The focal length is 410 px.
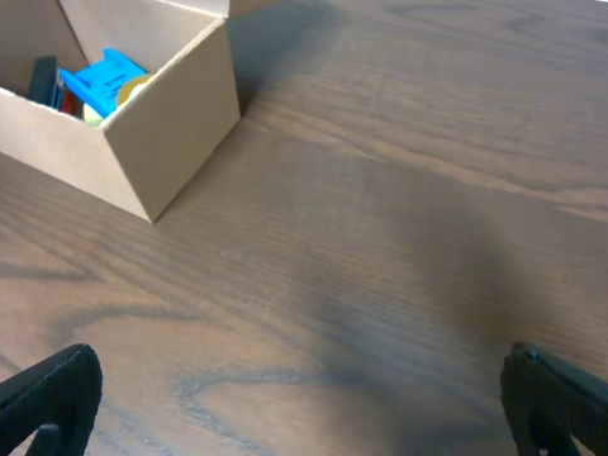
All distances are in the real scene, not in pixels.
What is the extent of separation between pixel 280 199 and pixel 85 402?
25.2 cm

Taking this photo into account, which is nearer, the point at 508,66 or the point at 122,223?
the point at 122,223

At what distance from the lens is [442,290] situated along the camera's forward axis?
28.9cm

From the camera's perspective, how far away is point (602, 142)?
0.367 metres

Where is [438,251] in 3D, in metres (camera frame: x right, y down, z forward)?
(0.100, 0.017, 0.306)

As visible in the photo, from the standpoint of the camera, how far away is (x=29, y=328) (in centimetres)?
27.4

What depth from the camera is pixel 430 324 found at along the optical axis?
27.5 cm

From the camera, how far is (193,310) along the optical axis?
0.281 metres

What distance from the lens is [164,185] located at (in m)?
0.313

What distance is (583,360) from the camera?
0.860ft

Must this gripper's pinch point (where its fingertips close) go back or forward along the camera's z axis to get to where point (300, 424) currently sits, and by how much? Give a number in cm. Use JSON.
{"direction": "forward", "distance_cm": 14.7}

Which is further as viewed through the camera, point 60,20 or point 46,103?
point 60,20

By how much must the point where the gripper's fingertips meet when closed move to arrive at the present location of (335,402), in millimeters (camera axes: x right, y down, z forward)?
(20, 71, 154)

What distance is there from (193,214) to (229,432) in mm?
162

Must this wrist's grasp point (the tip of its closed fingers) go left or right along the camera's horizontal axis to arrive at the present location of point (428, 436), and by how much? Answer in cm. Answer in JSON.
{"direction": "right", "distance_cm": 7.4}

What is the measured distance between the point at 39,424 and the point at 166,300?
21.7 centimetres

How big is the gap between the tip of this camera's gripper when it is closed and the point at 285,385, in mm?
172

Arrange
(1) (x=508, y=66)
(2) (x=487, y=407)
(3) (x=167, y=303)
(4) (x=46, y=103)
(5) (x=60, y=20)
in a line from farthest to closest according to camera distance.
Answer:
1. (1) (x=508, y=66)
2. (5) (x=60, y=20)
3. (4) (x=46, y=103)
4. (3) (x=167, y=303)
5. (2) (x=487, y=407)

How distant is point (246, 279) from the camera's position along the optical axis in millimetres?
294

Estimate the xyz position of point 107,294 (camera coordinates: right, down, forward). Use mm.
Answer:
(-139, 47, 288)

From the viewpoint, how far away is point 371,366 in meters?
0.261

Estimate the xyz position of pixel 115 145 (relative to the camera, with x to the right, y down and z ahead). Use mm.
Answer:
(-117, -52, 252)

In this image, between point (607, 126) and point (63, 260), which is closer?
point (63, 260)

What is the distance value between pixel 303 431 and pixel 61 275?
20.4cm

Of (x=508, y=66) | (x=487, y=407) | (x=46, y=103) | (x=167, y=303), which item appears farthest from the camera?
(x=508, y=66)

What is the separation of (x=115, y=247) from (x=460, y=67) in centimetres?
37.4

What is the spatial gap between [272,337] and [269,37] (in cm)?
34.1
